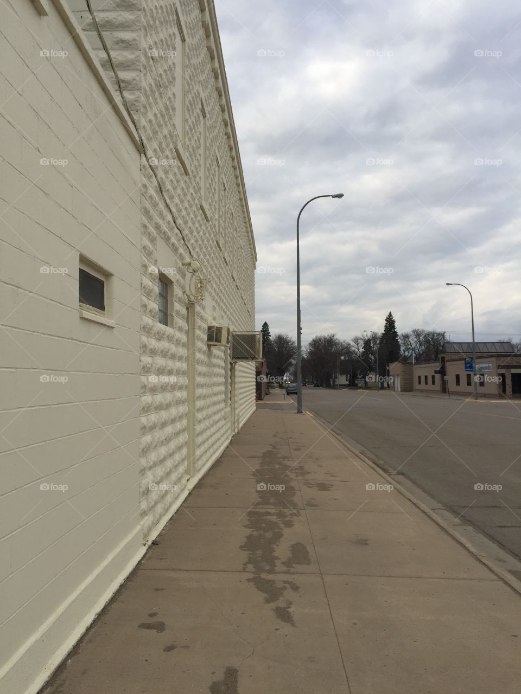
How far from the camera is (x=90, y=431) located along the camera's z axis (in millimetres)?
3730

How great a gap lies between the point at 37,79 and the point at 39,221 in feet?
2.63

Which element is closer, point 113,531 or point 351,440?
point 113,531

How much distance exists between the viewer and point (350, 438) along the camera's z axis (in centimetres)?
1563

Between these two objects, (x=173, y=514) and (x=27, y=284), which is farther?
(x=173, y=514)

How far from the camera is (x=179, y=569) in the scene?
4.78 metres

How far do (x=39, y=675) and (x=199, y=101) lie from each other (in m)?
8.85

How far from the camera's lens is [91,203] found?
377cm

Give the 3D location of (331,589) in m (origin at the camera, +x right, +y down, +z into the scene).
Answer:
(0.60, 2.06, 4.44)

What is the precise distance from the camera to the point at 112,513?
13.7ft

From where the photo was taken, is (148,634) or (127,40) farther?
(127,40)

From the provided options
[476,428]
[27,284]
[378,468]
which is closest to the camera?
[27,284]

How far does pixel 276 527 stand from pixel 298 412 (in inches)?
766

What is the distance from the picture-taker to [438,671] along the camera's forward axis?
321cm

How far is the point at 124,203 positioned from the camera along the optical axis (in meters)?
4.56

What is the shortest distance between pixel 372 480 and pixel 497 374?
130ft

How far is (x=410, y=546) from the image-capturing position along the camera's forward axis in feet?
18.3

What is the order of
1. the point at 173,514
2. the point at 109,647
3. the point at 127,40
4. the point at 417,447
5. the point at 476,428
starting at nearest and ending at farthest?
the point at 109,647, the point at 127,40, the point at 173,514, the point at 417,447, the point at 476,428

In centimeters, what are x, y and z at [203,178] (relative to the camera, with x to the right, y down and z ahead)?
(-106, -312, 966)

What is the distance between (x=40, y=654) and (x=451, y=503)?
6320 mm

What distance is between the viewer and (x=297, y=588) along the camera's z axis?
4.46 m

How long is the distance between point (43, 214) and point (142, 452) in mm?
2732

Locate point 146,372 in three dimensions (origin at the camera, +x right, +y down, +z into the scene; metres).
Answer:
(-1.14, 0.26, 5.22)
